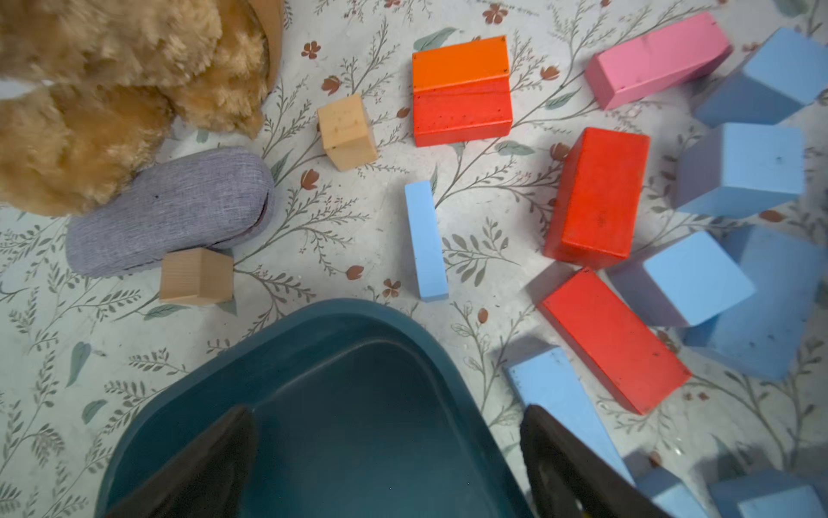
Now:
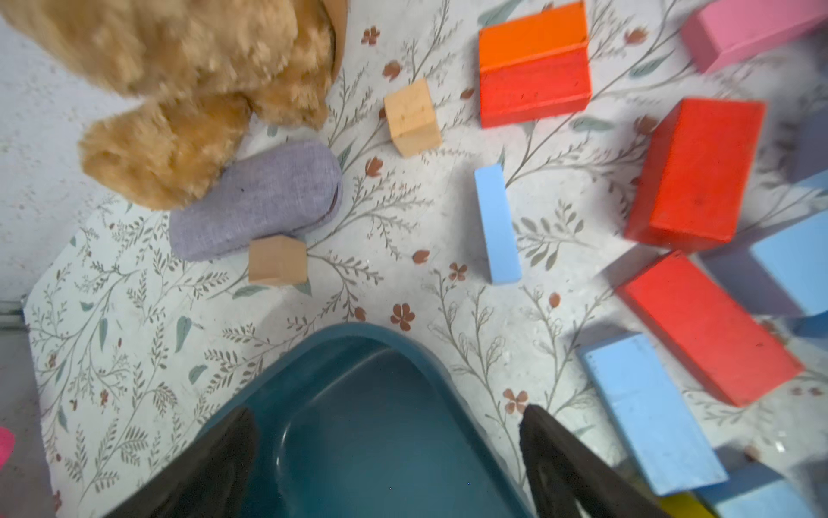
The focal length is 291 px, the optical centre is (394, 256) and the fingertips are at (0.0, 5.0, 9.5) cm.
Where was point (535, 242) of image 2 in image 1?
[465, 258]
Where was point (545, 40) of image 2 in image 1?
[473, 68]
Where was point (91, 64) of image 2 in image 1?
out of view
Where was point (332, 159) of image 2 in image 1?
[262, 169]
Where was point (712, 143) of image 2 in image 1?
[610, 170]
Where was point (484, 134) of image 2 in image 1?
[418, 151]
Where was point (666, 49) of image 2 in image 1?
[575, 87]
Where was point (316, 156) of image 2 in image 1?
[244, 164]
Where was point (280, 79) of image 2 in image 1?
[203, 80]
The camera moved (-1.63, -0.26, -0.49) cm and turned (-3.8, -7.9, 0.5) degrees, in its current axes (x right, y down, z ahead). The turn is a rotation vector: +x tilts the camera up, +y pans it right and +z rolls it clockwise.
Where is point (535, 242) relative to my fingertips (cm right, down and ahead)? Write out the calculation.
In image 1: (465, 258)
Lens distortion: small
Without the rotation = (465, 258) rotated by (3.8, 7.9, -0.5) degrees = (509, 237)
Disparity in x = 509 - 535 = -26 px
Pixels from centre = 509 - 394 = 115 px
Depth = (focal length × move right - pixels from centre × move ahead) / disparity = (291 × (-1.63) - 115 × (-0.49)) / (-26) = (-474.33 - (-56.35)) / (-26) = -417.98 / (-26) = 16.1 cm
Right of the camera = (x - centre x) × depth / focal length = (535 - 394) × 16.1 / 291 = 7.8 cm
Down from the camera = (y - centre y) × depth / focal length = (242 - 256) × 16.1 / 291 = -0.8 cm
Offset = (right, down, depth) - fingertips = (7.8, -0.8, 16.1) - (0.0, 5.0, 9.5) = (7.8, -5.8, 6.6) cm
If I closed now, would that point be between the fingertips? no
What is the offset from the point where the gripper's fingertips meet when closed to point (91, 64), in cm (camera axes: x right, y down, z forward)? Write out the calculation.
In image 1: out of view, so can't triangulate
Estimated depth ≈ 9.5 cm
Right of the camera ≈ -9.9 cm
Down from the camera ≈ -5.9 cm
Offset = (right, down, depth) - fingertips = (-9.9, -5.9, 9.5) - (0.0, 5.0, 9.5) = (-9.9, -10.9, 0.0) cm
If I closed now, would that point be between the fingertips? no
